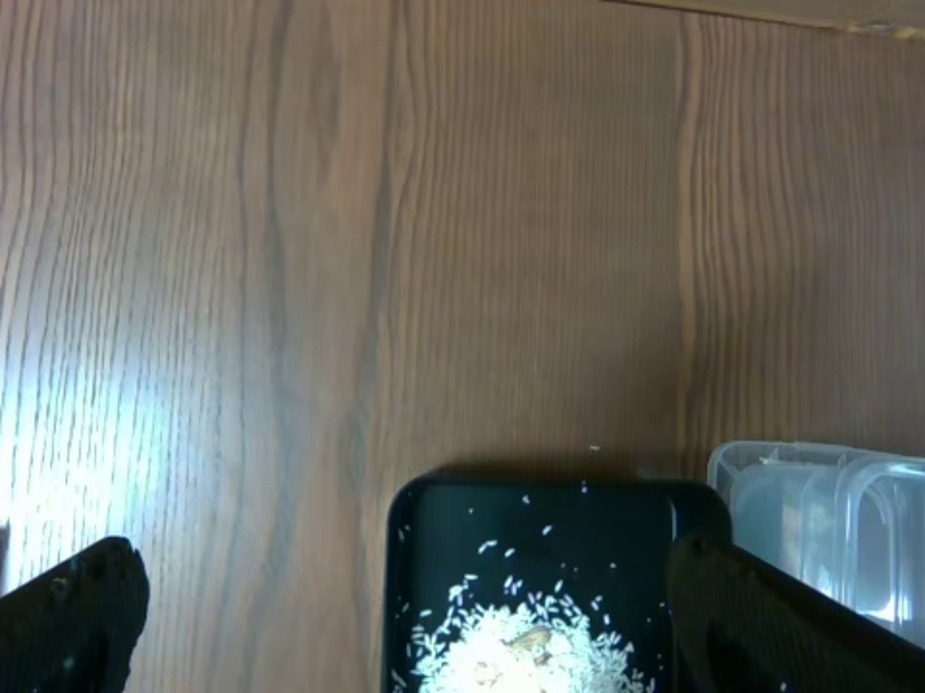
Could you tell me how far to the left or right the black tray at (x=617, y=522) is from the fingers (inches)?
5.1 right

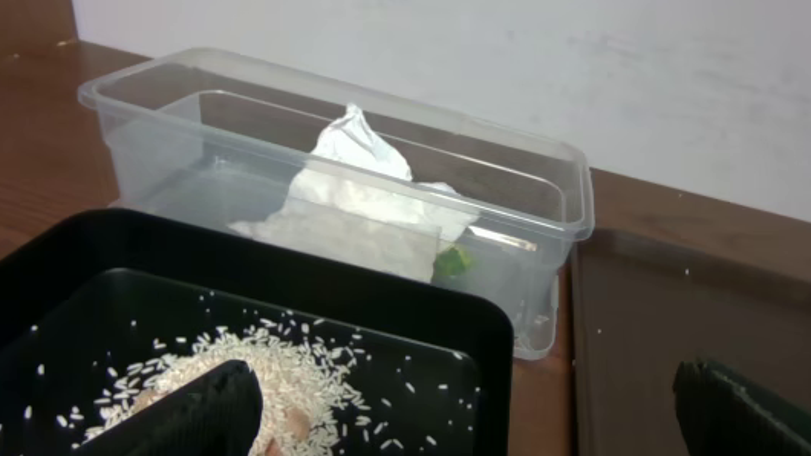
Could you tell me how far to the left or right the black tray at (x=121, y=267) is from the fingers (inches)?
8.7 left

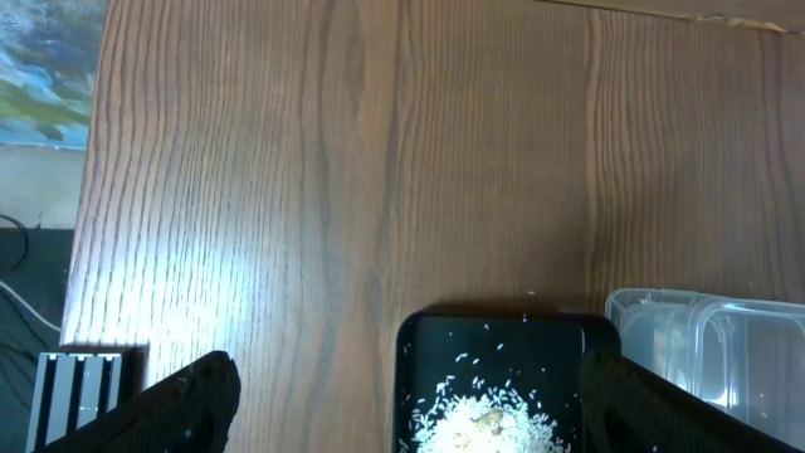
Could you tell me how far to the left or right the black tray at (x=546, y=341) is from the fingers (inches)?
5.1 right

